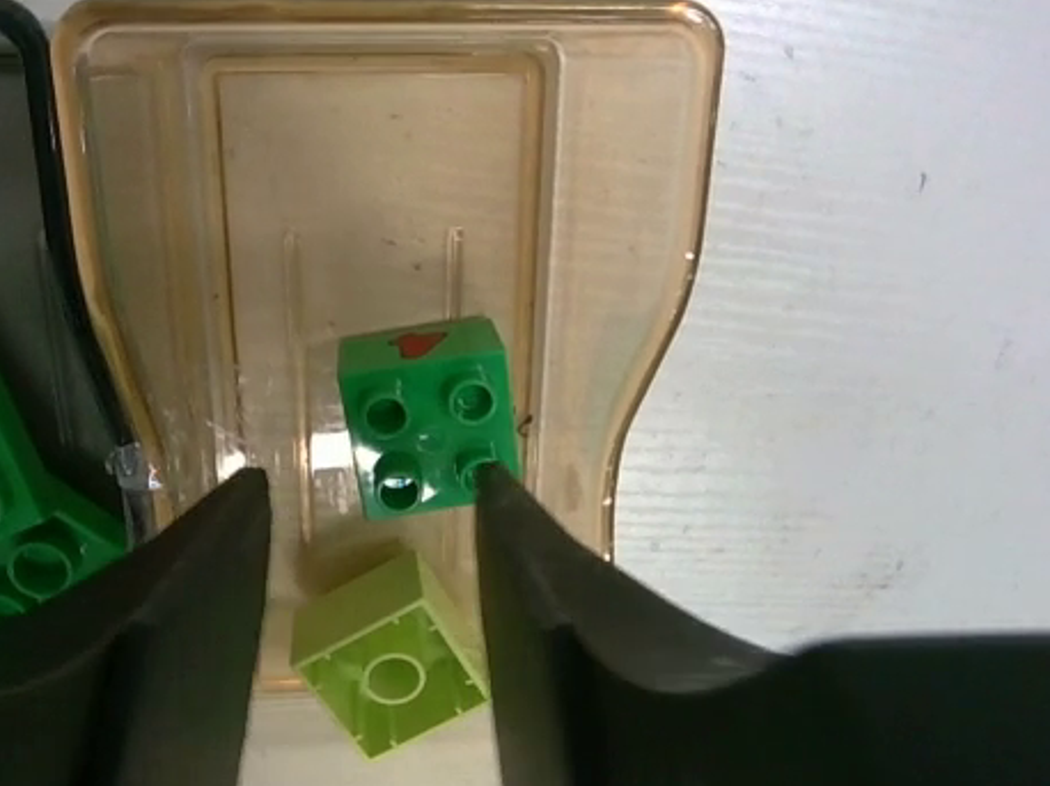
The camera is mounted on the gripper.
**For the amber container at pixel x=640, y=269 to end up at the pale yellow-green brick at pixel x=393, y=651, does it shift right or left?**
Left.

**Assuming the amber container at pixel x=640, y=269 stays put, should the green four-stud brick at pixel x=427, y=413 be carried down or up in the picture to reach it?**
Up.

**Which way across the photo must the amber container at pixel x=640, y=269 be dragged so that it reaches the green four-stud brick at pixel x=427, y=413? Answer right or left.**
Left.

**Is the green four-stud brick at pixel x=427, y=413 narrow enough for the robot's fingers, which open to 5 centimetres?**
Yep.

